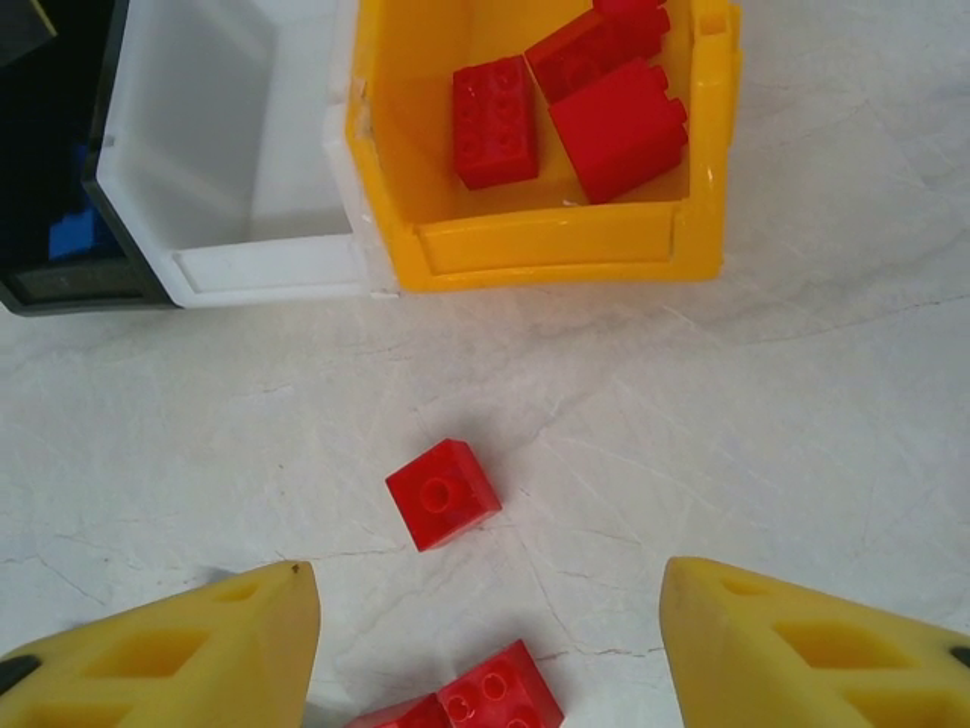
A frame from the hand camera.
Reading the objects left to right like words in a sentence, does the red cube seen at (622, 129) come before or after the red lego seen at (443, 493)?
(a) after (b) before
a

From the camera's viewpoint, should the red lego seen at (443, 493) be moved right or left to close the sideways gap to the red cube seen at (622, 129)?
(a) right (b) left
a

